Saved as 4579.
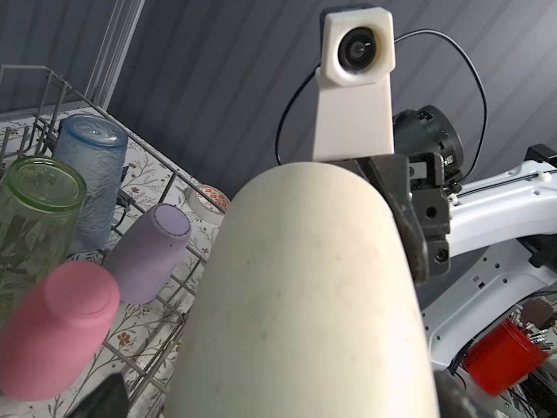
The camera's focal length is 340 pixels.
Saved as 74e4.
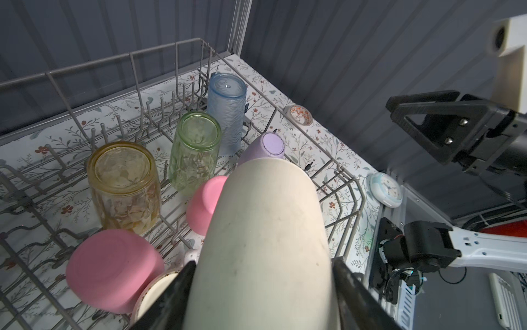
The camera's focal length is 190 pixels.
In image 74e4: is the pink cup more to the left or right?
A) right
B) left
B
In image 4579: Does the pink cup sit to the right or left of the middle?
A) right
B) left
B
